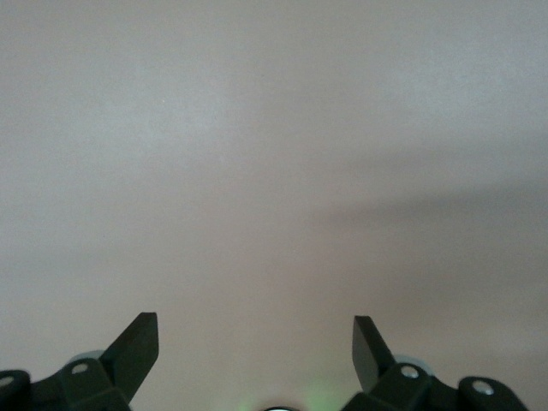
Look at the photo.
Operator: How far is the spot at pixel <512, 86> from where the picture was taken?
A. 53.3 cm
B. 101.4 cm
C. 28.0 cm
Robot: A
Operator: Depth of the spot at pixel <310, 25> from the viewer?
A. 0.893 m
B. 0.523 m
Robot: B
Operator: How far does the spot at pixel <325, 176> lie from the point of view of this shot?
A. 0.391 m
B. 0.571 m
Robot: B
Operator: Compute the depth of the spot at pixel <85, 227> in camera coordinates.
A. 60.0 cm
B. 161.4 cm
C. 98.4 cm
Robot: A
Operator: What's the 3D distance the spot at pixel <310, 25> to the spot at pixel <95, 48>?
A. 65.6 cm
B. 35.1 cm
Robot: B
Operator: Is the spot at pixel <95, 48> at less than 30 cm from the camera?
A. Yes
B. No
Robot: B
